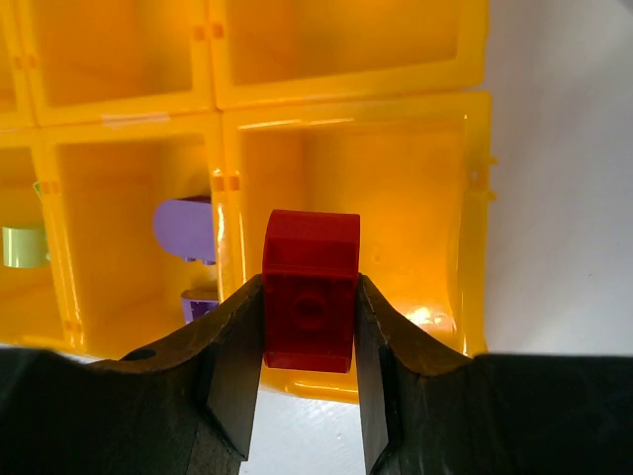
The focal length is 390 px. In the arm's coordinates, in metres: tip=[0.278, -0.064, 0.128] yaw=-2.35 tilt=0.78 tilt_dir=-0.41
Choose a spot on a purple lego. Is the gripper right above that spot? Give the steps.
Purple lego: pixel (183, 222)
Going straight down, the gripper lands at: (310, 283)
Error right in the image ≈ -0.119 m
Error up in the image ≈ 0.011 m
Image right, in the arm's axes = (cos(yaw), sin(yaw)) = (cos(-2.35), sin(-2.35)) = (-0.703, -0.711)
Image up, in the arm's axes = (-sin(yaw), cos(yaw)) = (0.711, -0.703)
Move = error right × image right + error up × image up = -0.119 × (-0.703, -0.711) + 0.011 × (0.711, -0.703) = (0.091, 0.077) m
New position = tip + move = (0.278, -0.064) + (0.091, 0.077) = (0.369, 0.013) m
Length of the move = √(0.091² + 0.077²) = 0.119 m
Lined up (within 0.02 m)? 0.119 ≥ 0.02, so no
